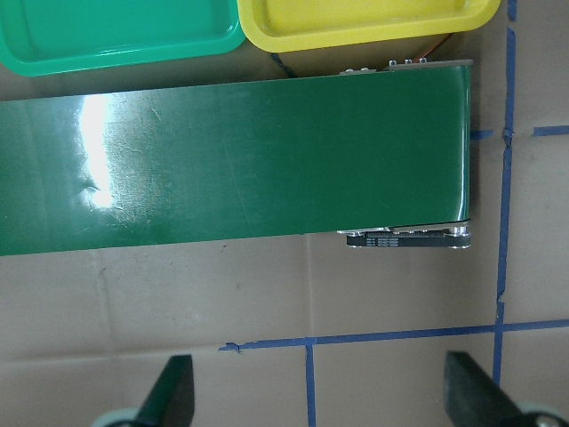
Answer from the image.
depth of the surface at x=468, y=389 ... 0.13 meters
proximity winner the surface at x=236, y=382 vs the surface at x=201, y=107 ... The surface at x=201, y=107
lens-to-surface at x=349, y=112 distance ... 0.39 meters
